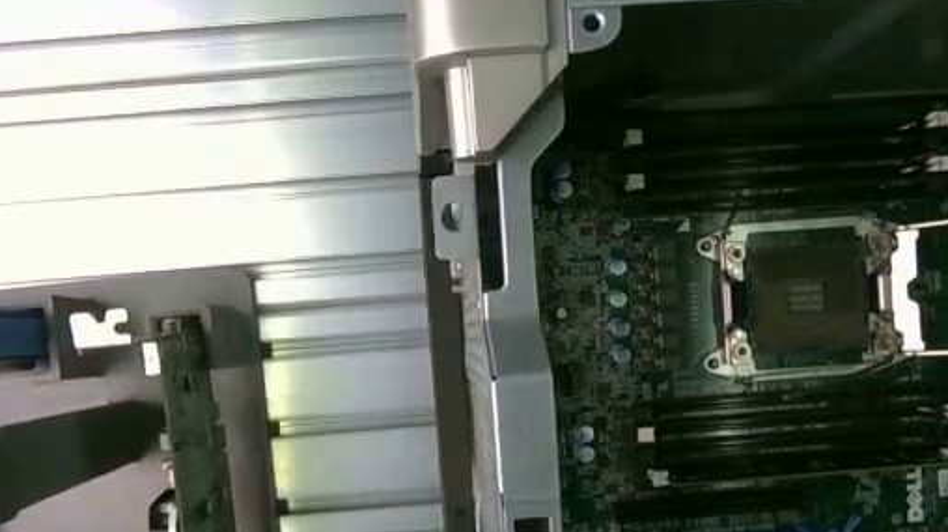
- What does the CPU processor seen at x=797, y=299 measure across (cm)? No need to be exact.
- 8 centimeters
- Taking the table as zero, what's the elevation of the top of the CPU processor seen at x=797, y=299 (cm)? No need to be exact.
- 2 centimeters
